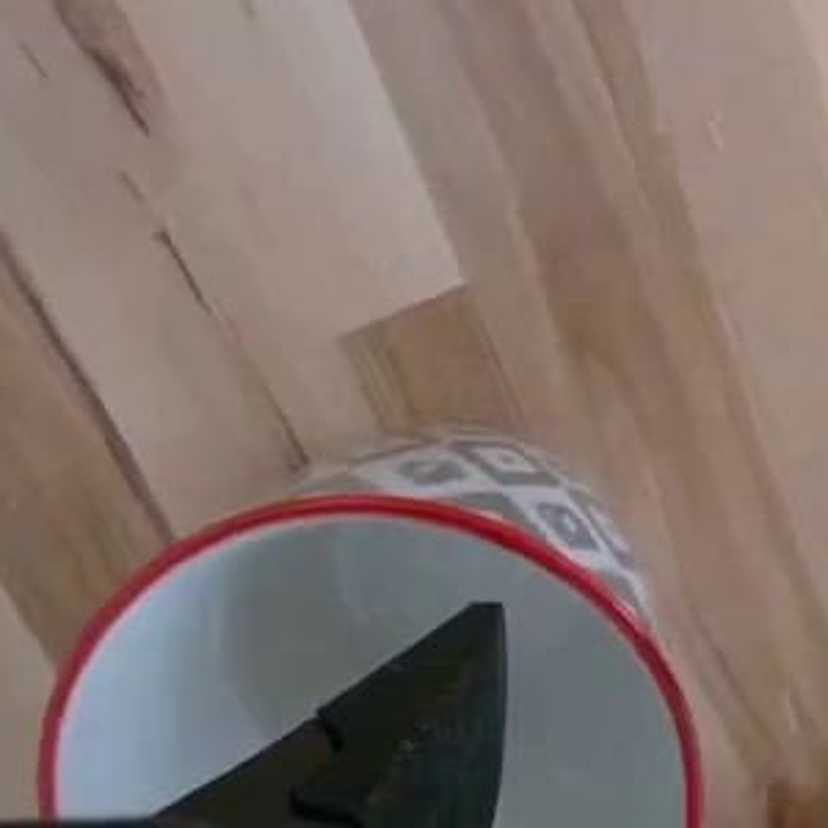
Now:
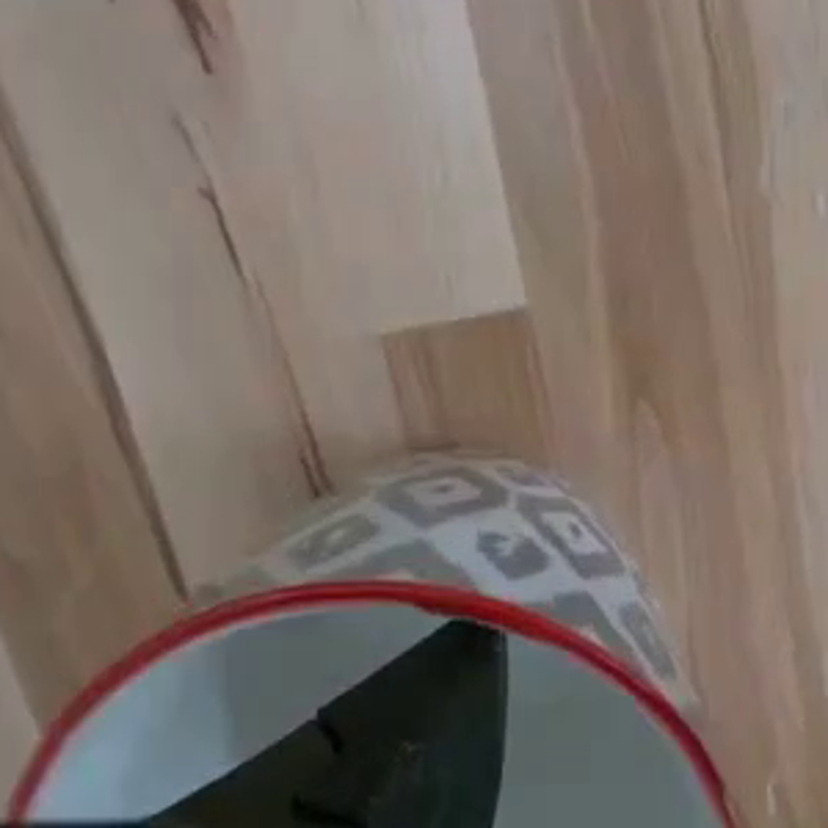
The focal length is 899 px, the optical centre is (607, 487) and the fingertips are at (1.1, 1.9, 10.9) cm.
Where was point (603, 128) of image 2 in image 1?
[503, 112]
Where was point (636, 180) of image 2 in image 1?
[542, 152]
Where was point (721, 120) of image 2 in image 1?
[609, 82]
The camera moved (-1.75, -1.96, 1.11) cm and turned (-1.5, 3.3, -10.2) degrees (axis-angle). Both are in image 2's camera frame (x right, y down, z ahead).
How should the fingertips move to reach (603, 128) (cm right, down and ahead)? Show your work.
In image 1: (503, 112)
Lens distortion: small
With the camera's turn undone = (503, 112) rotated by (1.5, -3.3, 10.2) degrees = (521, 64)
Parallax in x = 521 - 603 = -82 px
Pixels from centre = 521 - 607 = -86 px
Depth = (focal length * move right - pixels from centre * move ahead) / parallax = (899 * (-1.75) - (-86) * 1.11) / (-82) = (-1573.25 - (-95.46)) / (-82) = -1477.79 / (-82) = 18.0 cm
Right of the camera = (x - centre x) * depth / focal length = (603 - 607) * 18.0 / 899 = -0.1 cm
Down from the camera = (y - centre y) * depth / focal length = (128 - 487) * 18.0 / 899 = -7.2 cm
From the fingertips = (right, down, depth) - fingertips = (-0.1, -7.2, 18.0) - (1.1, 1.9, 10.9) = (-1.2, -9.1, 7.1) cm
Between the fingers? no
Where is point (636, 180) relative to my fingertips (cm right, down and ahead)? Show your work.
In image 1: (542, 152)
Lens distortion: small
With the camera's turn undone = (542, 152) rotated by (1.5, -3.3, 10.2) degrees = (553, 113)
Parallax in x = 553 - 636 = -83 px
Pixels from centre = 553 - 607 = -54 px
Depth = (focal length * move right - pixels from centre * move ahead) / parallax = (899 * (-1.75) - (-54) * 1.11) / (-83) = (-1573.25 - (-59.94)) / (-83) = -1513.31 / (-83) = 18.2 cm
Right of the camera = (x - centre x) * depth / focal length = (636 - 607) * 18.2 / 899 = 0.6 cm
Down from the camera = (y - centre y) * depth / focal length = (180 - 487) * 18.2 / 899 = -6.2 cm
From the fingertips = (right, down, depth) - fingertips = (0.6, -6.2, 18.2) - (1.1, 1.9, 10.9) = (-0.5, -8.1, 7.3) cm
Between the fingers? no
